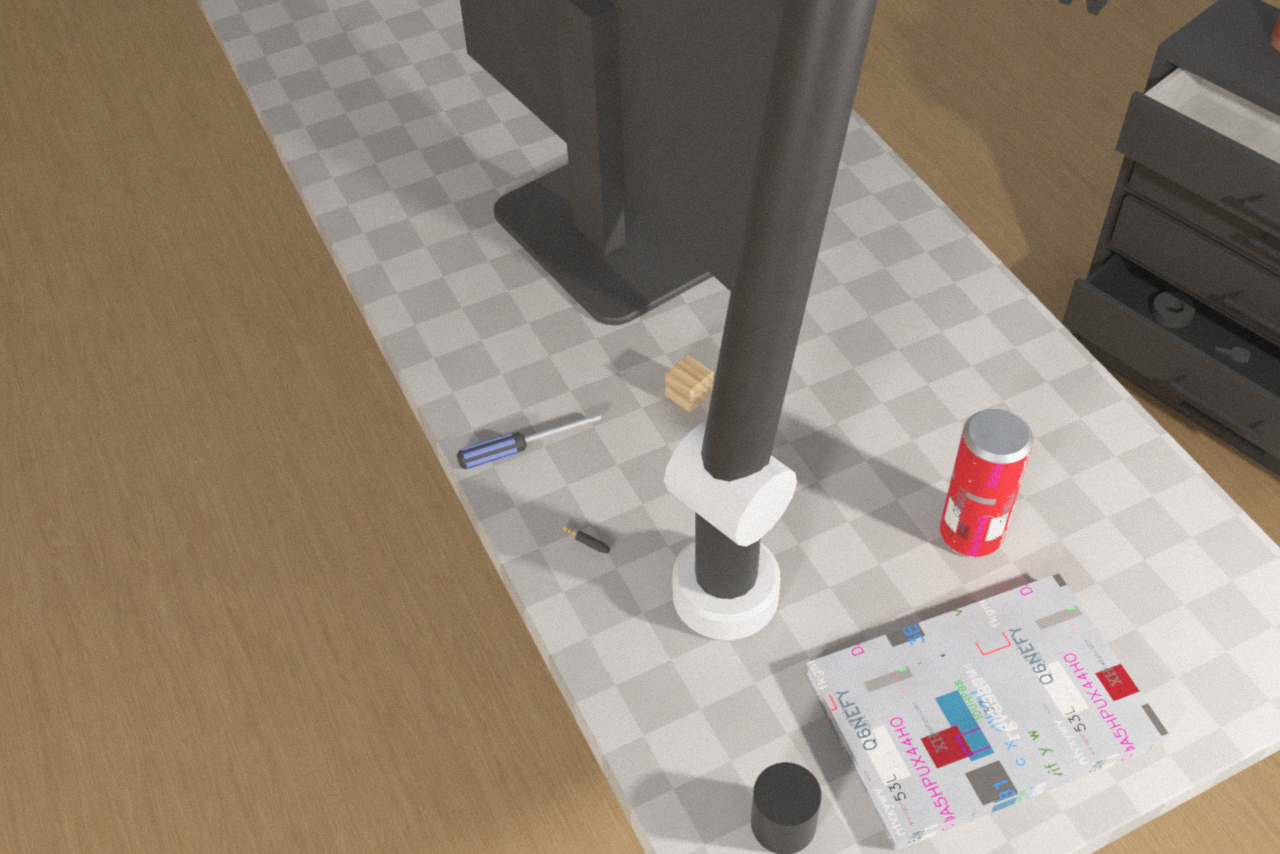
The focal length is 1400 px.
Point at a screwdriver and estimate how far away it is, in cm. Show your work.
Position in the image: (509, 445)
Endpoints: (458, 461), (600, 416)
Span in pixels = sqrt((600 - 458)^2 + (461 - 416)^2) = 149 px
True span ≈ 13.2 cm
Depth = focal length * true span / span in pixels = 1400 * 13.2 / 149 = 124.0 cm
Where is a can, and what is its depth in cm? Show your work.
Position in the image: (985, 481)
Endpoints: (952, 474), (1018, 491)
Span in pixels = sqrt((1018 - 952)^2 + (491 - 474)^2) = 68 px
True span ≈ 5.1 cm
Depth = focal length * true span / span in pixels = 1400 * 5.1 / 68 = 105.0 cm
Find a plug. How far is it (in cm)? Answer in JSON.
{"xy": [589, 540], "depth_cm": 116.4}
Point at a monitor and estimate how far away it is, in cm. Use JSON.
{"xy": [633, 137], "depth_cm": 126.8}
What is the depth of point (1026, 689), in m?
1.056
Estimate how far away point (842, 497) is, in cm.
119.6
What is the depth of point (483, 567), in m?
2.174
